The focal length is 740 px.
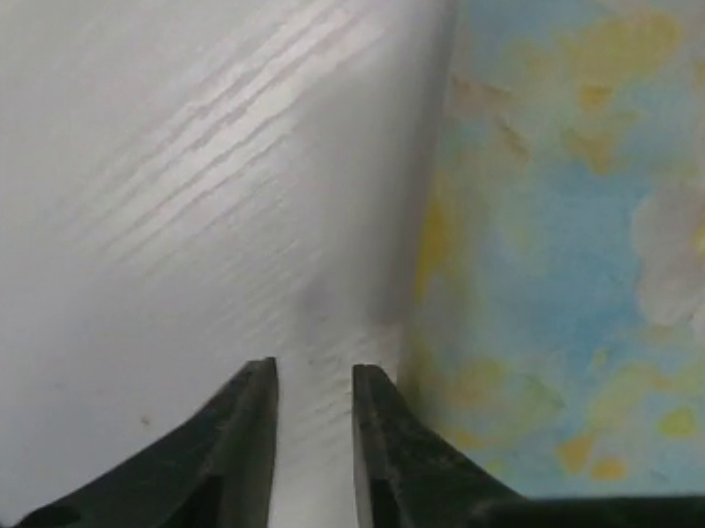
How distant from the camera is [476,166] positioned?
0.14 metres

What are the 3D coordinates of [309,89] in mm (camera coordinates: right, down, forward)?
(-9, -34, 147)

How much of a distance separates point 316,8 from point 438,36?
0.078 feet

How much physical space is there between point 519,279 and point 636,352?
0.096ft

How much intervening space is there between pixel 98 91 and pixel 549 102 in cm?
8.9

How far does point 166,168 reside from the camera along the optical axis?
0.507ft

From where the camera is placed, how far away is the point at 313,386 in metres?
0.17

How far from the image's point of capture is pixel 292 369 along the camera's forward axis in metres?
0.17

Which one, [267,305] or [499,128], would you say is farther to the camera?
[267,305]

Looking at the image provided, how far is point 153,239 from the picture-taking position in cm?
16.0

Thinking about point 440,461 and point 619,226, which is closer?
point 440,461

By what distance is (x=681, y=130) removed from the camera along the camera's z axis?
0.13 m

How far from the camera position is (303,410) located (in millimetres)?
171

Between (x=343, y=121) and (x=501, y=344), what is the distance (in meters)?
0.06

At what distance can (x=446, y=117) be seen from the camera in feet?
0.47

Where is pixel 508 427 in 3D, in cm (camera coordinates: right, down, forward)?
(3.3, 3.5, 15.5)

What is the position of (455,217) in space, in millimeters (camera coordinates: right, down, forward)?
(20, -9, 146)

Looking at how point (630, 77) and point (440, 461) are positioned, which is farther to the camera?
point (630, 77)

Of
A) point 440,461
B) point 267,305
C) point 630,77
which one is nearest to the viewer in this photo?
point 440,461

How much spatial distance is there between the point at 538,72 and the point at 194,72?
0.07 metres

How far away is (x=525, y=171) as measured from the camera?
5.44 inches

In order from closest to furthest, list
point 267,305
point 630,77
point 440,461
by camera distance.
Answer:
point 440,461 → point 630,77 → point 267,305

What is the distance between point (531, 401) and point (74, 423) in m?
0.11
